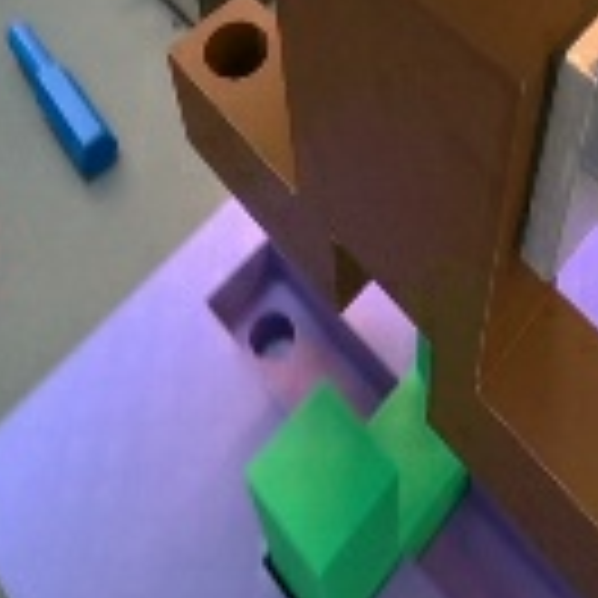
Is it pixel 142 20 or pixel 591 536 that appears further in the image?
pixel 142 20

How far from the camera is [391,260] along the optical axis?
0.167 m

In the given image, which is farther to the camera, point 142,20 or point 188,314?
point 142,20

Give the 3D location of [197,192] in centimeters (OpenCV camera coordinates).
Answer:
(-5.3, -4.3, 38.3)

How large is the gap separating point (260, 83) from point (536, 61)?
0.394 ft

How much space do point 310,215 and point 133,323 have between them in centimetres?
11.7

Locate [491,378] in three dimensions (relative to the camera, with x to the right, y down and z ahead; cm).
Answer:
(4.6, 1.4, 16.7)

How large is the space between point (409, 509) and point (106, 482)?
10.6 centimetres

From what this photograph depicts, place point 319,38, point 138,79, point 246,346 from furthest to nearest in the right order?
1. point 138,79
2. point 246,346
3. point 319,38

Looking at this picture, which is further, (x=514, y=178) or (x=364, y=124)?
(x=364, y=124)

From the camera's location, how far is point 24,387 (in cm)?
34.4

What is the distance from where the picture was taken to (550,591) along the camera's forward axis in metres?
0.243

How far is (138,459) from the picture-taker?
261mm

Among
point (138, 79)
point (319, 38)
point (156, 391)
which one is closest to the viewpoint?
point (319, 38)

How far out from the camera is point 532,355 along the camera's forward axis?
0.168 meters

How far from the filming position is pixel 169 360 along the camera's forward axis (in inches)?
10.91

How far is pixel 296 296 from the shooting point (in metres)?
0.305

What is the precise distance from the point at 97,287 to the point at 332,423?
20.0cm

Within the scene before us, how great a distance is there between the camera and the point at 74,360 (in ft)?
0.925

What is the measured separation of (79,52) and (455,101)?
367 mm

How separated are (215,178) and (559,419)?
10.13 inches

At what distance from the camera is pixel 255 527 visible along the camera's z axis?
0.245 m

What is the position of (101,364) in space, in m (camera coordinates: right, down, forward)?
(-0.073, 0.018, 0.279)
